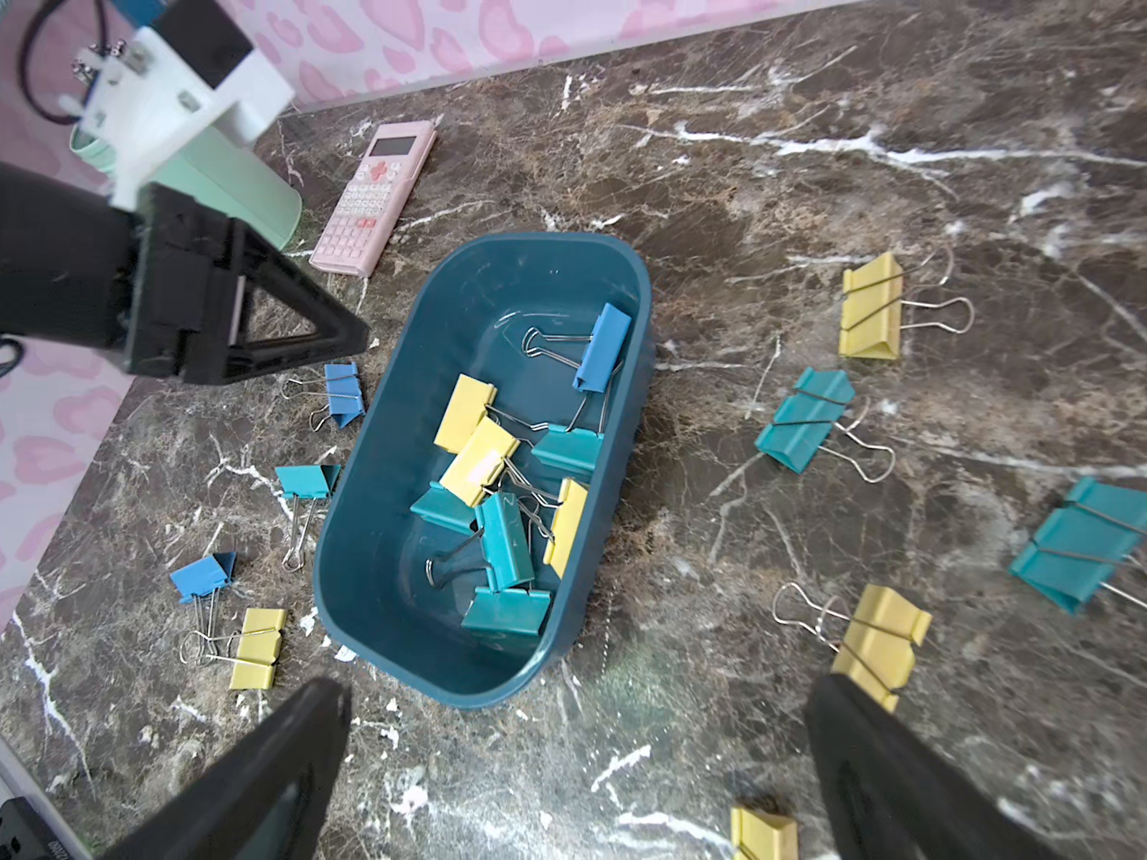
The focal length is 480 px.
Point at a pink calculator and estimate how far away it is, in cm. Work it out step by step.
Pixel: (371, 201)
Edge pixels: (337, 272), (412, 122)
Size in pixels = √((412 − 337)² + (272 − 122)²) = 168 px
Real size ≈ 16.6 cm
Depth = focal length × real size / size in pixels = 480 × 16.6 / 168 = 47.4 cm
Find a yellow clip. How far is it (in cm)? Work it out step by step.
Pixel: (472, 395)
Edge pixels: (449, 451), (479, 381)
Size in pixels = √((479 − 449)² + (451 − 381)²) = 76 px
Real size ≈ 5.0 cm
Depth = focal length × real size / size in pixels = 480 × 5.0 / 76 = 31.6 cm
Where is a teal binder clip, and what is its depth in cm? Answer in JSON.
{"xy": [439, 506], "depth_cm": 32.3}
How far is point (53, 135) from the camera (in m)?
0.521
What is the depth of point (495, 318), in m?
0.365
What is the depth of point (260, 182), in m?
0.509
